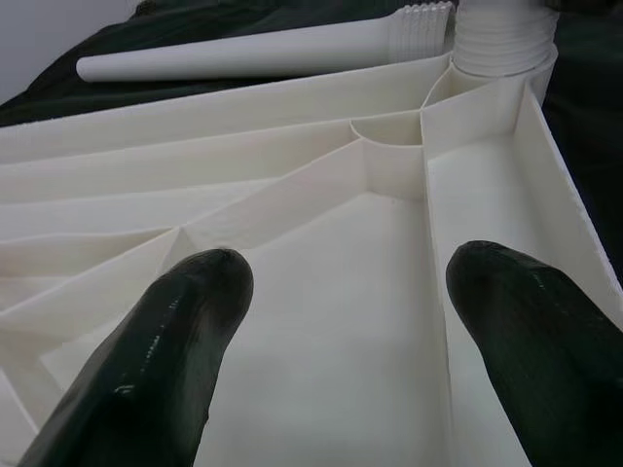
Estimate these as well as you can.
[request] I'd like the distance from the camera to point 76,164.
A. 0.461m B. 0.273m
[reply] B. 0.273m
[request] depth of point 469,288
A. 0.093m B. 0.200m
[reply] A. 0.093m
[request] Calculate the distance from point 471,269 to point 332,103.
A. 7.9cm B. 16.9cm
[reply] B. 16.9cm
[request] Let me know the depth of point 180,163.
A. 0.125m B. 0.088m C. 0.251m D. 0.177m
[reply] C. 0.251m
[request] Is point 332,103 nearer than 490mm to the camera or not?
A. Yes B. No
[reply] A. Yes
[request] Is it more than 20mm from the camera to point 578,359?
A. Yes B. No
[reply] A. Yes
